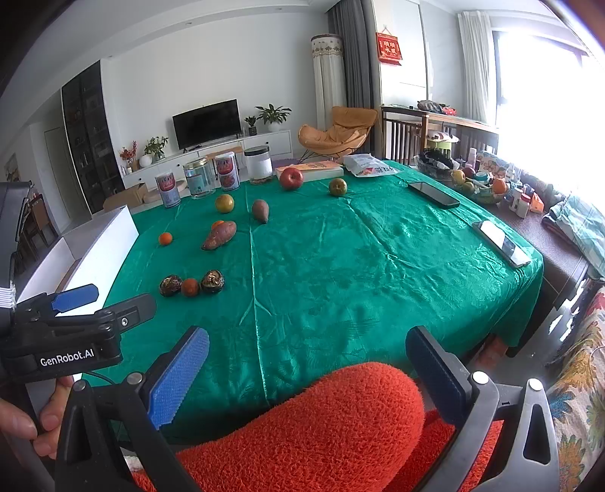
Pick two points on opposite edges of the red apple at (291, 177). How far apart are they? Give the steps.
Actual span ≈ 7.0 cm
Edges: (286, 190), (296, 168)
Span in pixels = √((296 − 286)² + (190 − 168)²) = 24 px
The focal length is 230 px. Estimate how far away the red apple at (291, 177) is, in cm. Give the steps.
Depth = focal length × actual span ÷ span in pixels = 230 × 7.0 ÷ 24 = 67.1 cm
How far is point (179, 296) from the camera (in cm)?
34.9
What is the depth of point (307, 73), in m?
2.40
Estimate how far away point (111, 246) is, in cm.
40.1
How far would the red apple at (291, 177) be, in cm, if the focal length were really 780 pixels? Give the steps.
Depth = focal length × actual span ÷ span in pixels = 780 × 7.0 ÷ 24 = 227.5 cm
